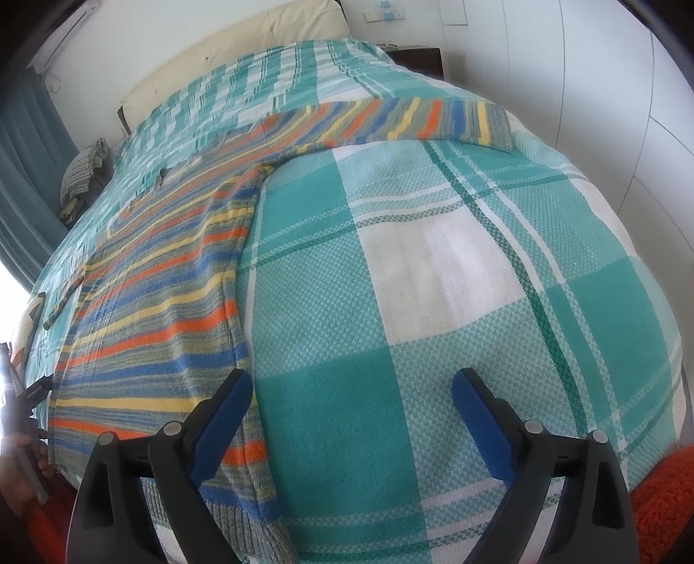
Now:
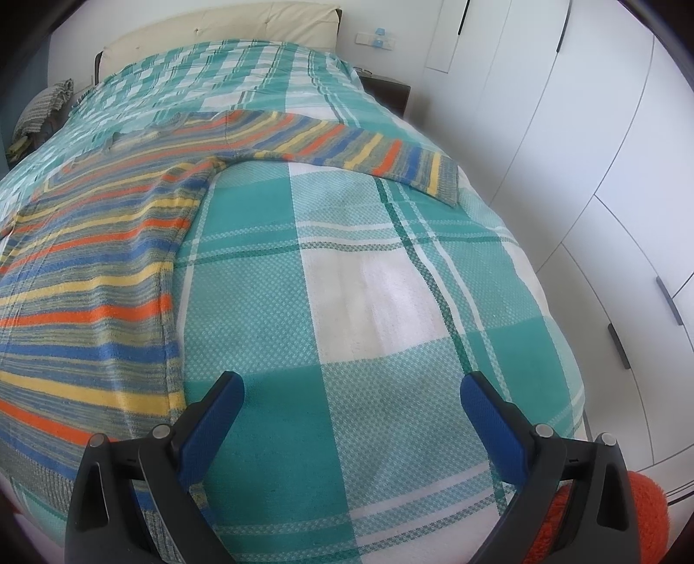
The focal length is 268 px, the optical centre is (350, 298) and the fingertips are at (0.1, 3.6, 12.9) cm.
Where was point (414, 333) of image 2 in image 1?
[486, 298]
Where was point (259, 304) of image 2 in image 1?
[321, 292]
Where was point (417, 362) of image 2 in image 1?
[492, 332]
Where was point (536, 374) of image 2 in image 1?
[628, 328]
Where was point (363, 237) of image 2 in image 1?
[421, 203]
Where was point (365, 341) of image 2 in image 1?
[434, 314]
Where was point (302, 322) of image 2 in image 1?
[366, 303]
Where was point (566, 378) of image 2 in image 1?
[661, 329]
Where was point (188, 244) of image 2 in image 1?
[248, 249]
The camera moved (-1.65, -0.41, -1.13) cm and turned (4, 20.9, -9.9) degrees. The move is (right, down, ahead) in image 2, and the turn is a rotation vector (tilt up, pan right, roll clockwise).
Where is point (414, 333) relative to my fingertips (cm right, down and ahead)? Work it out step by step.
Same point in image 1: (486, 298)
Lens distortion: too large to triangulate
Depth by eye ≈ 14.7 cm
Right of the camera = (x − centre x) × depth ÷ focal length = (414 − 350) × 14.7 ÷ 268 = 3.5 cm
Down from the camera = (y − centre y) × depth ÷ focal length = (333 − 298) × 14.7 ÷ 268 = 1.9 cm
From the fingertips = (right, down, depth) − fingertips = (3.5, 1.9, 14.7) − (0.1, 3.6, 12.9) = (3.4, -1.7, 1.8) cm
Is that point where the fingertips would close? no
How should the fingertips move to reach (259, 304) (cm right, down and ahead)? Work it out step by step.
Same point in image 1: (321, 292)
Lens distortion: too large to triangulate
Depth by eye ≈ 14.4 cm
Right of the camera ≈ -5.1 cm
Down from the camera ≈ 0.4 cm
From the fingertips = (right, down, depth) − fingertips = (-5.1, 0.4, 14.4) − (0.1, 3.6, 12.9) = (-5.2, -3.2, 1.5) cm
Is that point where the fingertips would close? no
